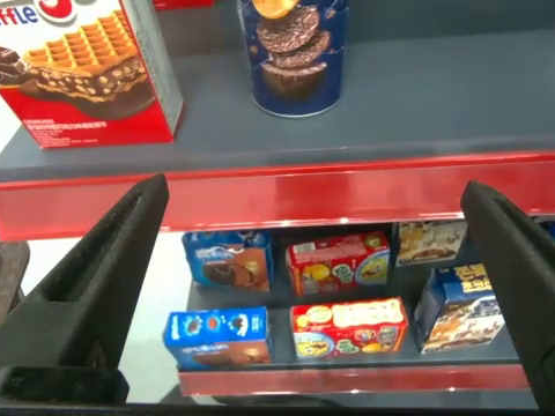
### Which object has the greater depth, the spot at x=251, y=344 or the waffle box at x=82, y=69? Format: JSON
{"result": "spot at x=251, y=344"}

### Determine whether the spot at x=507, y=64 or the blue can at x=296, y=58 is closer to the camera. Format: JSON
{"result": "blue can at x=296, y=58"}

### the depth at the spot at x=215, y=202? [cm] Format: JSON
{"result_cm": 25.0}

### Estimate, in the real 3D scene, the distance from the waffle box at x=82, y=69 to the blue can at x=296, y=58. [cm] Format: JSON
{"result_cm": 12.7}

